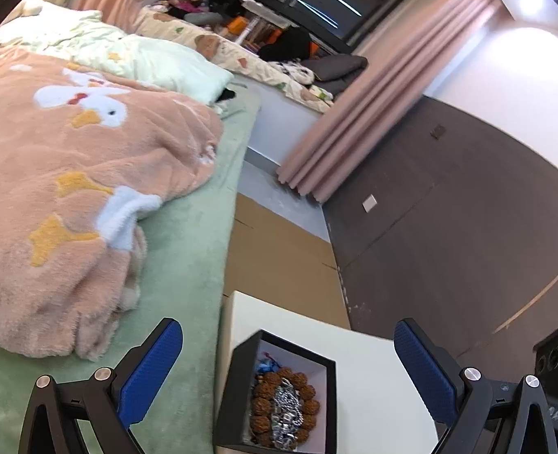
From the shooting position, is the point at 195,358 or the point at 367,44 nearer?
the point at 195,358

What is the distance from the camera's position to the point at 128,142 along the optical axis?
0.276m

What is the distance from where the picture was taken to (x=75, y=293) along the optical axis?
14.7 cm

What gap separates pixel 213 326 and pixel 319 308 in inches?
35.22

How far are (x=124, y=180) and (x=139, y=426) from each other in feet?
0.808

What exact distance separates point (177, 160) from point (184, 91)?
0.307 meters

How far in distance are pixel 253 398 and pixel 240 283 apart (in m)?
0.750

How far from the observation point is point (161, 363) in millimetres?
82

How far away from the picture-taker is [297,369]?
26.1 cm

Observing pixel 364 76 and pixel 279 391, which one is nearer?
pixel 279 391

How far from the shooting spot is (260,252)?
113.0cm

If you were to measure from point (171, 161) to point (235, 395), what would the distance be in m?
0.344

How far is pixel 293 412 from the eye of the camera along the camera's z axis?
0.202 m

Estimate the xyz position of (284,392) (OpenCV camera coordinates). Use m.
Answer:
(0.004, 0.166, 0.215)

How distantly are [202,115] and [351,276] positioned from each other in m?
1.092

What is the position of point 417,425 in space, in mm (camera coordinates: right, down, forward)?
(255, 361, 302)

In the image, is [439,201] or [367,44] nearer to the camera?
[439,201]

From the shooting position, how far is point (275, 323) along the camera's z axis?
0.321 metres

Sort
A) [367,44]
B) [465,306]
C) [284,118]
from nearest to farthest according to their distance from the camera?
[465,306] → [284,118] → [367,44]

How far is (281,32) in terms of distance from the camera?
1447 mm

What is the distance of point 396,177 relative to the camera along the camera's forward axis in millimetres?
1321

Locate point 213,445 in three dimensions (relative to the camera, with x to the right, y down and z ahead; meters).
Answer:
(-0.065, 0.201, 0.163)

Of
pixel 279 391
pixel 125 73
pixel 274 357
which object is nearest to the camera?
pixel 279 391
